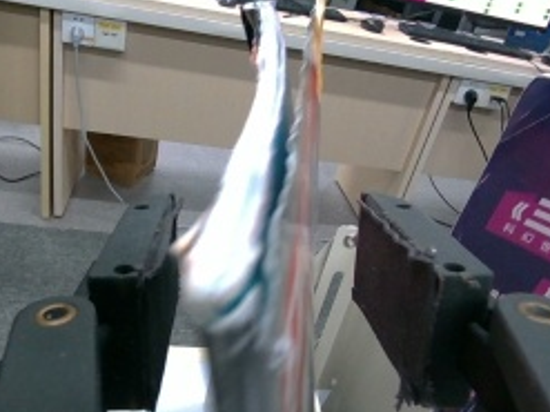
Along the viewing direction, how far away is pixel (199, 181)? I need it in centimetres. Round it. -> The depth is 199 centimetres.
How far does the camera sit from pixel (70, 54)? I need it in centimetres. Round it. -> Its depth is about 129 centimetres.
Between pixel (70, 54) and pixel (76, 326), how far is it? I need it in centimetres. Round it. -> Straight line: 141 centimetres.
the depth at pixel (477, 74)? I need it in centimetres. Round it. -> Pixel (477, 74) sits about 150 centimetres away.
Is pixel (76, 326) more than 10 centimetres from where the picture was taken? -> No
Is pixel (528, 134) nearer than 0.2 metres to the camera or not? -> No
